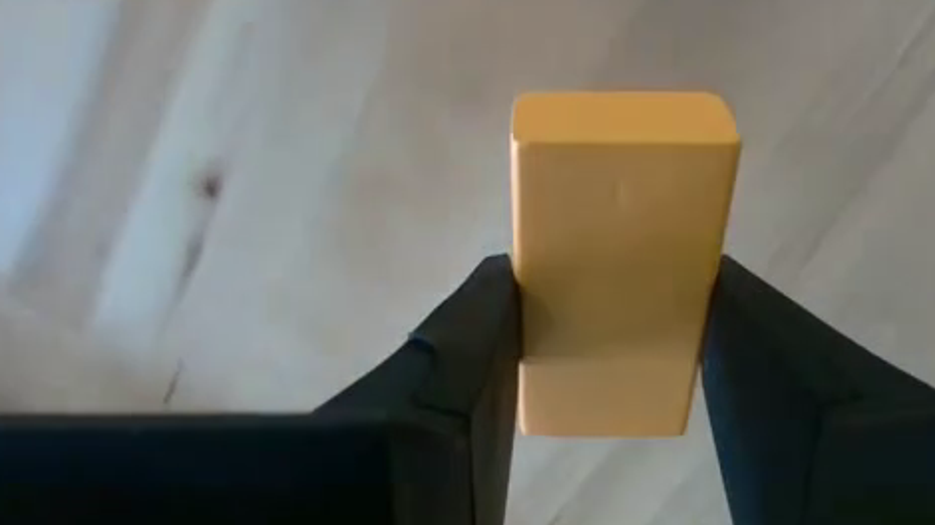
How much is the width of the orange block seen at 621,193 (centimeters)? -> 2.9
